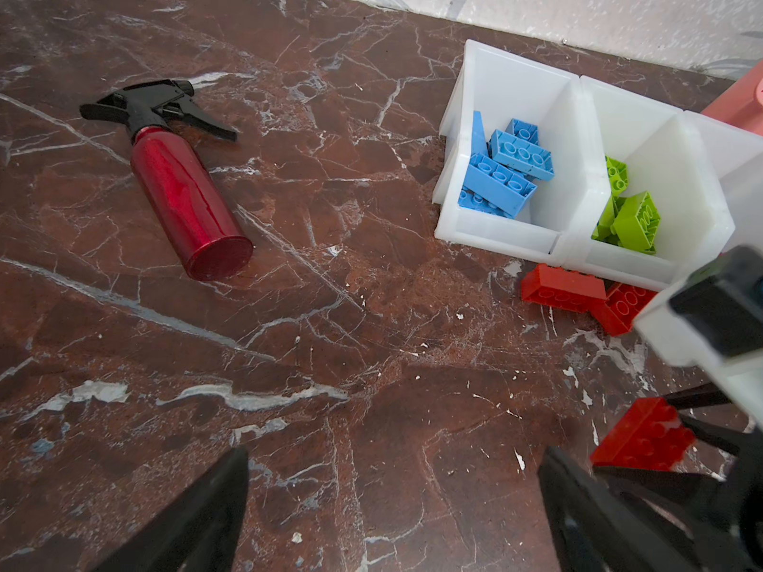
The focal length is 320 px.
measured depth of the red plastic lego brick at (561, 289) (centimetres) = 27.7
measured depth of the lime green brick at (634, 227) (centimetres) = 28.9
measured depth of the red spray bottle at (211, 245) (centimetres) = 21.8
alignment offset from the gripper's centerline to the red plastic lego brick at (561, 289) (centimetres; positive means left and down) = (-14.9, 4.0)
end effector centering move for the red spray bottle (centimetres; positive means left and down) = (12.1, -1.2)
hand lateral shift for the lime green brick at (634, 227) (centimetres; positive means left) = -22.1
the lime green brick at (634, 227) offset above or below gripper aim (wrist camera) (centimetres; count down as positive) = -0.1
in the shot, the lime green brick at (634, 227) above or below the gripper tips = above
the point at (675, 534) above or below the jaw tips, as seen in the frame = below
